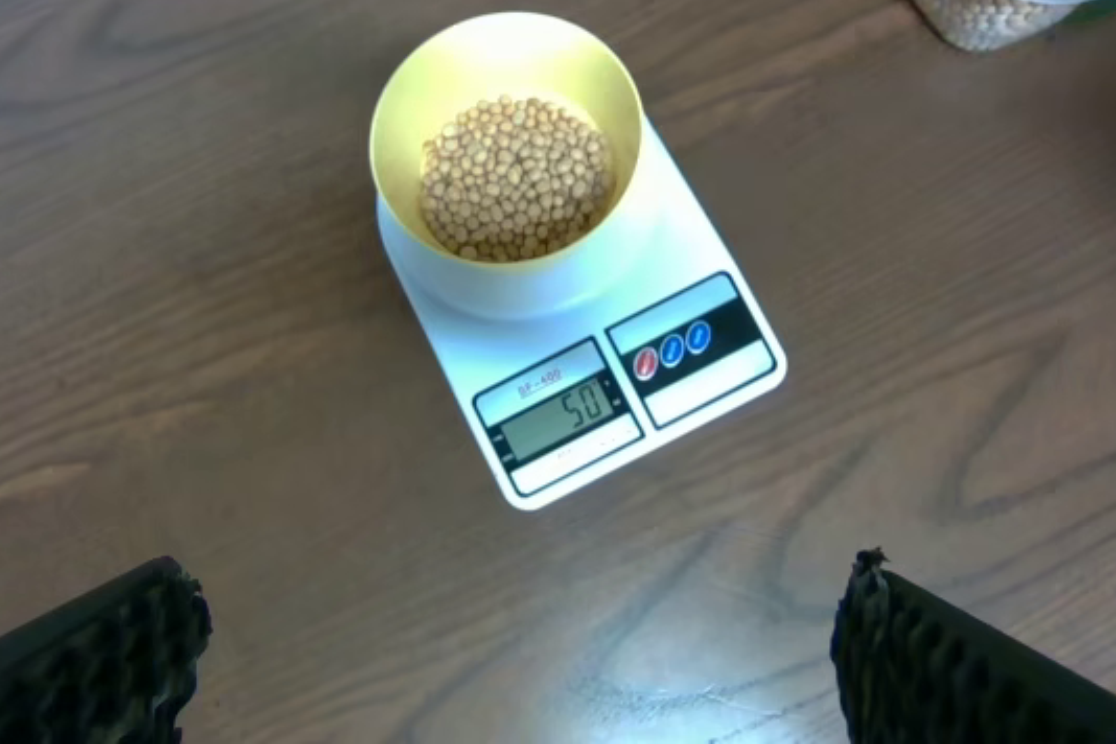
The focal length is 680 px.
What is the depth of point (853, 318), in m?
0.343
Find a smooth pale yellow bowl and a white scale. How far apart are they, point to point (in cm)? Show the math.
Smooth pale yellow bowl: at (527, 55), depth ≈ 31.5 cm
White scale: at (588, 381), depth ≈ 32.8 cm
Gap in the image plane ≈ 15.5 cm
Depth gap = 32.8 - 31.5 = 1.3 cm
Straight-line distance = √(gap in the image plane² + depth gap²) = √(15.5² + 1.3²) = 15.6 cm
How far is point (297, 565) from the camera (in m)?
0.342
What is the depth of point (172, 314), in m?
0.376
